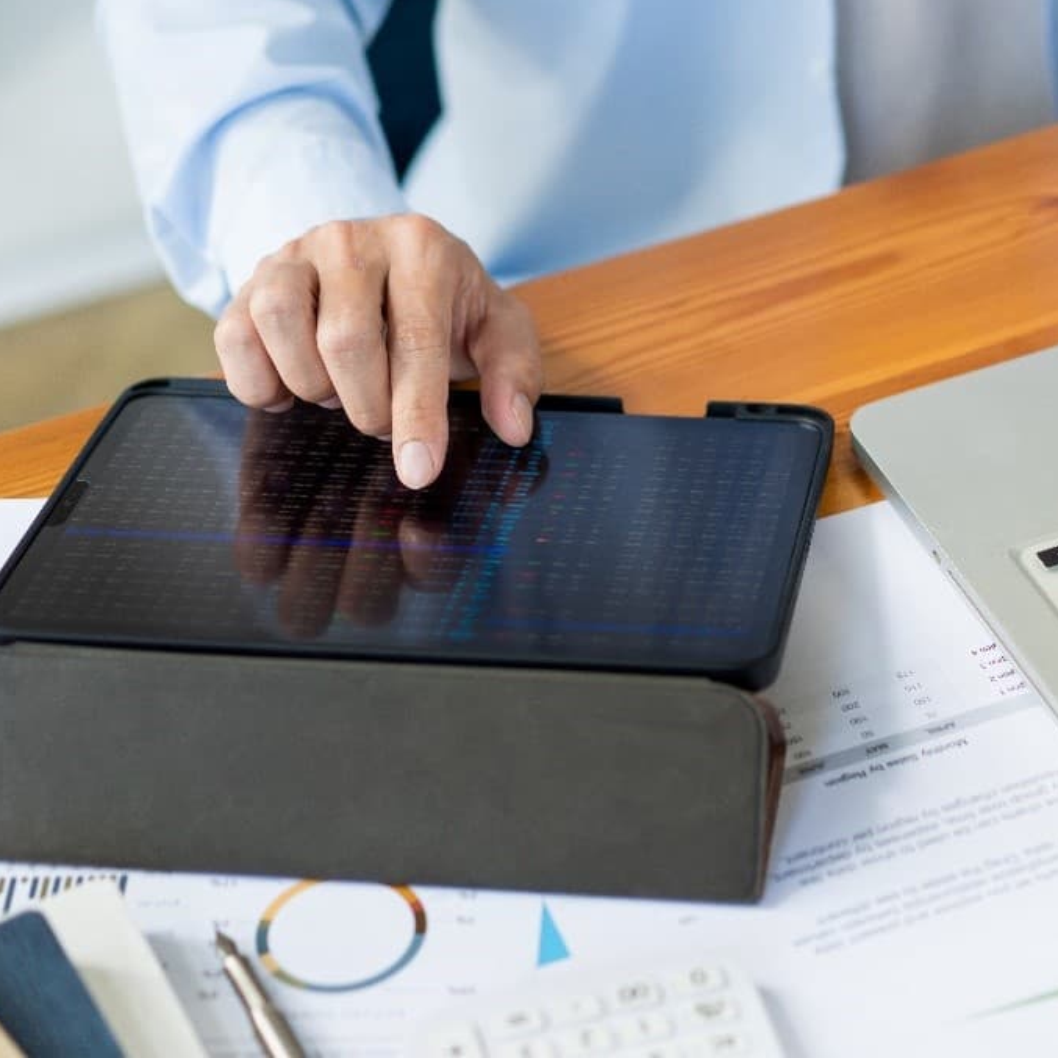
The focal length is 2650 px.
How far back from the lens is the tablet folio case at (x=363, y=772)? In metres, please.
approx. 0.753 metres
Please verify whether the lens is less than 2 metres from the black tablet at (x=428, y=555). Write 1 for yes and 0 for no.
1
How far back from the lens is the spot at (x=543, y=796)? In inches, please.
approx. 29.5 inches
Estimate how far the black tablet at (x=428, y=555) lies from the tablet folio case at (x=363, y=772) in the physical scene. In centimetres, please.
approx. 8.8 centimetres
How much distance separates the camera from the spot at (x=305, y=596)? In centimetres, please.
approx. 80.1 centimetres
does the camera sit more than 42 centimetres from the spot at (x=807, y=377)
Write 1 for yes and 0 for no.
1
